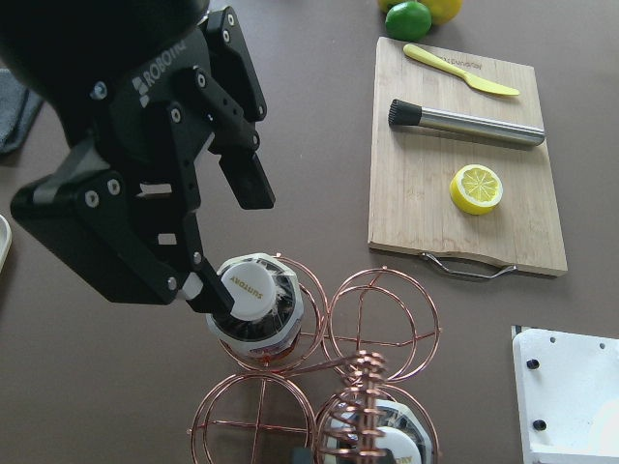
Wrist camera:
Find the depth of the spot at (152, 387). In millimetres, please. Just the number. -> 423
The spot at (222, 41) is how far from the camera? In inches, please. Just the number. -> 9.2
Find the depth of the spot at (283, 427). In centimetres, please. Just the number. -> 42.3
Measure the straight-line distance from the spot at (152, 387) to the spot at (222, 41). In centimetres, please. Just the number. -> 32.5
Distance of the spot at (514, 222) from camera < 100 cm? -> yes
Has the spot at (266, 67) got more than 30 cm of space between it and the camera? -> yes
